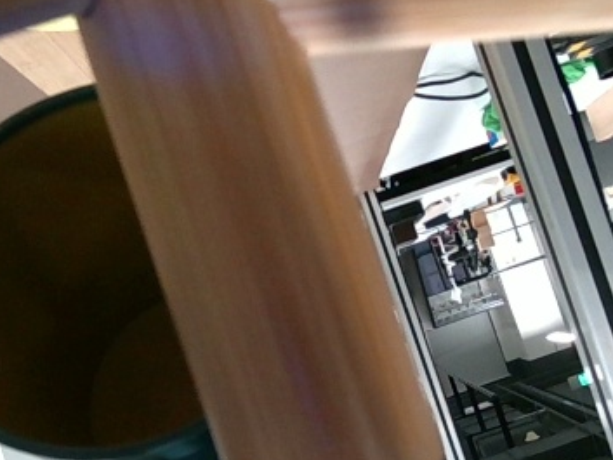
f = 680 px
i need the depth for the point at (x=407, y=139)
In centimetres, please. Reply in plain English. I'd say 134.8 cm.
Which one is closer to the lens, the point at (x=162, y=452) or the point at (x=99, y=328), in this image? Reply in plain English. Looks like the point at (x=162, y=452).
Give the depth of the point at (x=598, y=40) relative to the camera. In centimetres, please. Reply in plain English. It's roughly 101.9 cm from the lens.
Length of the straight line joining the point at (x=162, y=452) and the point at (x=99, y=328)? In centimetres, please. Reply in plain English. Close to 9.2 cm.
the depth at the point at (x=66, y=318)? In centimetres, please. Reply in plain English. It's 17.7 cm away.
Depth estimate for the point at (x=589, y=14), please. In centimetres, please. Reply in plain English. I'd estimate 7.0 cm.
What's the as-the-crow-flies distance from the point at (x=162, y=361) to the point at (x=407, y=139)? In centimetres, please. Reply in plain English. My estimate is 118.9 cm.
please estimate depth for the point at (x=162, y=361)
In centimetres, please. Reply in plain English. The depth is 20.4 cm.
